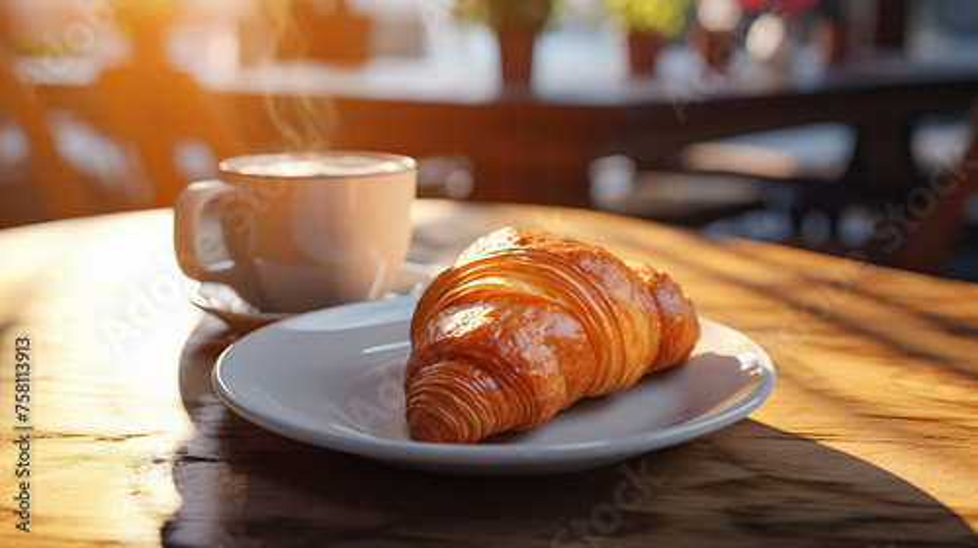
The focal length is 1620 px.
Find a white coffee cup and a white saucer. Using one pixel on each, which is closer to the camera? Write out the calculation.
White coffee cup: pixel (300, 228), depth ≈ 74.5 cm
White saucer: pixel (370, 400), depth ≈ 60.9 cm
Comparison: 60.9 < 74.5
Answer: white saucer
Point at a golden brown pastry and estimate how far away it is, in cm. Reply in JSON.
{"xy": [534, 335], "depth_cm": 57.9}
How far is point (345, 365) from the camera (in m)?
0.64
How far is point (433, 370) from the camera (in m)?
0.57
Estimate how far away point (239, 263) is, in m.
0.76
